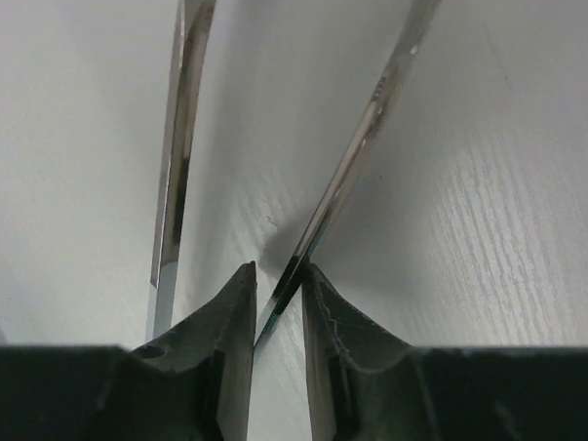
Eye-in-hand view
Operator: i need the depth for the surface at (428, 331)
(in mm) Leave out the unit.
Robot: 151
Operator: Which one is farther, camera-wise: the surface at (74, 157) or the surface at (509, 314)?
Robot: surface at (74, 157)
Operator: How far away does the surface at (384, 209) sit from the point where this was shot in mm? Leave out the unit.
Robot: 144
